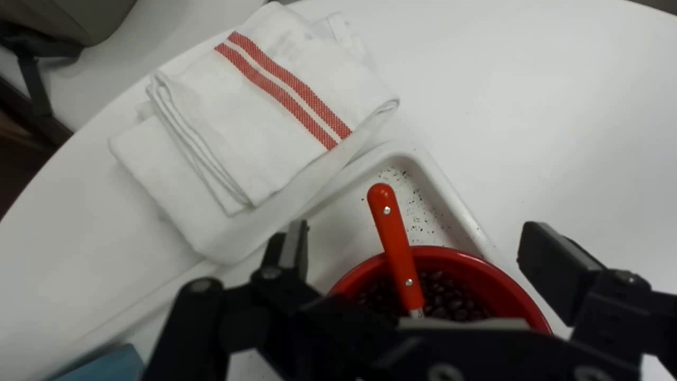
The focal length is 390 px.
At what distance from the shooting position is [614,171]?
31.8cm

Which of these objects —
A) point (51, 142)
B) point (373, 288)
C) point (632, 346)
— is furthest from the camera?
point (51, 142)

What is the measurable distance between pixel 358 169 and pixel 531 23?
214mm

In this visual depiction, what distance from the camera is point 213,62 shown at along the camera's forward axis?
319 mm

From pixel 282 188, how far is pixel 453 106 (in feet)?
0.566

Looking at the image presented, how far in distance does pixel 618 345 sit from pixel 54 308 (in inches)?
15.74

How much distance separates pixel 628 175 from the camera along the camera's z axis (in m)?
0.317

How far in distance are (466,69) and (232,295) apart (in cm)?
30.5

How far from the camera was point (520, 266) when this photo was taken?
0.526ft

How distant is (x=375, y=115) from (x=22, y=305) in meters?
0.343

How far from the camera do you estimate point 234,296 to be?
112 millimetres

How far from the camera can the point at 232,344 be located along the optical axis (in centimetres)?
11.2

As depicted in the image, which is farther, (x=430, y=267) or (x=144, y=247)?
(x=144, y=247)

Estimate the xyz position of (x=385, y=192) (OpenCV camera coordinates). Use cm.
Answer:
(2.8, 0.1, 22.6)

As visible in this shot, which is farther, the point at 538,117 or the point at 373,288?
the point at 538,117

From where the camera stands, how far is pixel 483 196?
323 mm

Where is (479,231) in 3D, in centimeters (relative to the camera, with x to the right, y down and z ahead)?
(10.4, 3.0, 28.6)

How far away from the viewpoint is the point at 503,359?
8.7cm

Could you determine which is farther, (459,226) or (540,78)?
(540,78)

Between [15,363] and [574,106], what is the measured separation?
52.0 cm

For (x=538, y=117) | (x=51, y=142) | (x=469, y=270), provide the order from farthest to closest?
(x=51, y=142) → (x=538, y=117) → (x=469, y=270)

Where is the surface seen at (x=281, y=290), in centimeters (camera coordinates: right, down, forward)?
(-1.6, 2.8, 10.8)

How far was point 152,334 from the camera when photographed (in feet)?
1.038
